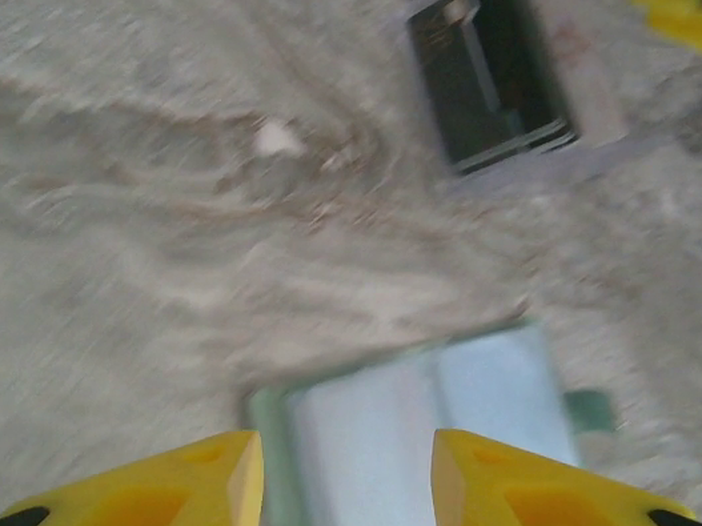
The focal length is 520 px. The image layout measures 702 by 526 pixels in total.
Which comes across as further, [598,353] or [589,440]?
[598,353]

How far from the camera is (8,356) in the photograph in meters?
0.156

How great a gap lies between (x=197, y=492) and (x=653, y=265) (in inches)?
14.04

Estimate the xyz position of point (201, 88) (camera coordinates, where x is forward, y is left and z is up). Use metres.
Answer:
(0.215, 0.062, 0.073)

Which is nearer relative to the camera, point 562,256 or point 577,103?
point 577,103

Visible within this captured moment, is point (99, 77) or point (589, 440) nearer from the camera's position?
point (99, 77)

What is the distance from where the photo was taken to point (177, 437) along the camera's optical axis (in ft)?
0.569

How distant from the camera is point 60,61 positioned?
18.8 centimetres

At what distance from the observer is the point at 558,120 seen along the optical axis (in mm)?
238

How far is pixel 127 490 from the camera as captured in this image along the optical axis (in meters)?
0.069

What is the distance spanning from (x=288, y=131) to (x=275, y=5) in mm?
67

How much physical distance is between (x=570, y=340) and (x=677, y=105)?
27.2 centimetres

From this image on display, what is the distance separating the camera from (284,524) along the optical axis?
7.11 inches

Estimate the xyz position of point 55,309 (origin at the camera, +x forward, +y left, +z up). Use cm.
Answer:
(16.5, 9.5, -1.5)

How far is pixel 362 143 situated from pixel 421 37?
0.241ft

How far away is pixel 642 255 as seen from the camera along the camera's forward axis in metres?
0.344

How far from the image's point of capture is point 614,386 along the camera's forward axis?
0.293 m
